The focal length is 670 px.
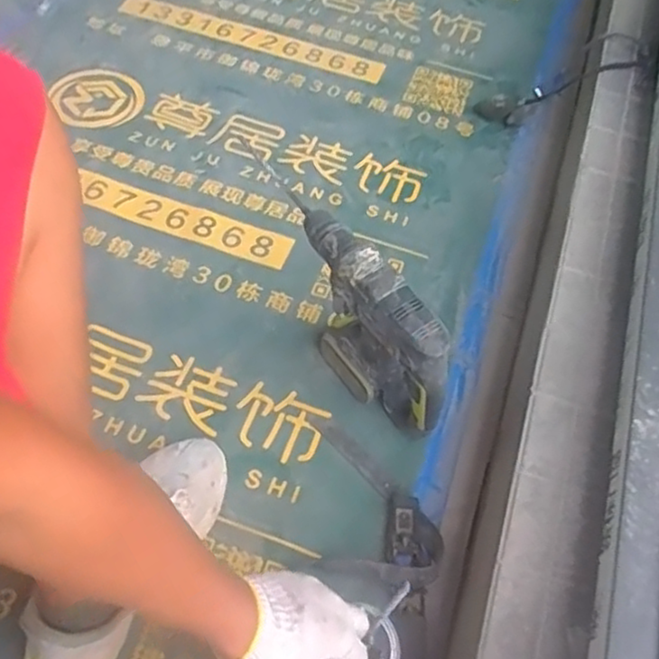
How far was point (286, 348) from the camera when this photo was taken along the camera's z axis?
0.922 metres

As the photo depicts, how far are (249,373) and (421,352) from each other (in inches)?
10.80

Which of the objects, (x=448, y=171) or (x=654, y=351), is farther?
(x=448, y=171)

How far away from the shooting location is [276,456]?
84.2 centimetres

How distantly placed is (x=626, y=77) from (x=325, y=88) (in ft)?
1.654

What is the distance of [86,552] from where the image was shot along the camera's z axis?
0.374 m

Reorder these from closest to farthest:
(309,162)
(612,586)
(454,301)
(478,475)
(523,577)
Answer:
(612,586) → (523,577) → (478,475) → (454,301) → (309,162)

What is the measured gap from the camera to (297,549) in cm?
77.6

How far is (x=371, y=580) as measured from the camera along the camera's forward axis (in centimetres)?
74.0

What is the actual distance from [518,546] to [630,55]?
821 millimetres

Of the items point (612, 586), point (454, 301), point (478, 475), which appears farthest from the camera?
point (454, 301)

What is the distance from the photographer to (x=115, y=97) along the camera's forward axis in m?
1.179

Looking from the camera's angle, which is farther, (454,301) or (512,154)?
(512,154)

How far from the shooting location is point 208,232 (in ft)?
3.380

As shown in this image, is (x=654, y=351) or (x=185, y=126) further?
(x=185, y=126)

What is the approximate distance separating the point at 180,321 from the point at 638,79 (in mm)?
789

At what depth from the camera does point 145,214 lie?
1041mm

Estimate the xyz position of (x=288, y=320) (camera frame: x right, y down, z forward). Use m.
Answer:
(-0.058, -0.013, 0.953)

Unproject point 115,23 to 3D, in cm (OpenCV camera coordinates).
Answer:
(-40.8, -58.2, 127.5)

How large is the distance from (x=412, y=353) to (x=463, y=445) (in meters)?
0.208

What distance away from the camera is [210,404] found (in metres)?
0.878

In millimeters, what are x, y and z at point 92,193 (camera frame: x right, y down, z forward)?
(-367, -211, 1038)

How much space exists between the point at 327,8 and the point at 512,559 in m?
1.109
